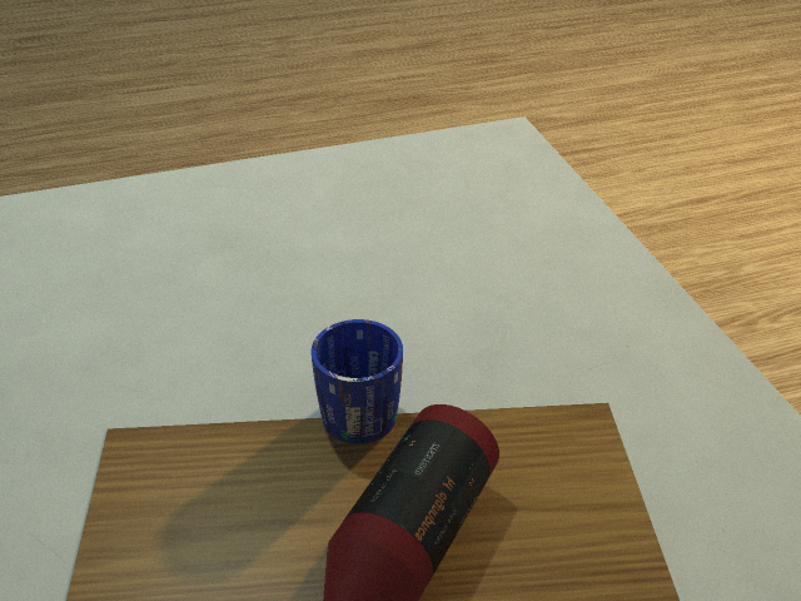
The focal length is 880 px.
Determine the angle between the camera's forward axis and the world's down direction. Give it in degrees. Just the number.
51
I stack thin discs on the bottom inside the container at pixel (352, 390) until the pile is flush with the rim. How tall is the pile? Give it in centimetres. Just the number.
5.6
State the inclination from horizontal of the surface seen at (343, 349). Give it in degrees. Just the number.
87
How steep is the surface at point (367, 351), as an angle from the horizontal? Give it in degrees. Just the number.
87
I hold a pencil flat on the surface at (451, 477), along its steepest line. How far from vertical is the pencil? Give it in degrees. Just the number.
54
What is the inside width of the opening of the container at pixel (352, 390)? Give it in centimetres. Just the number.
5.4
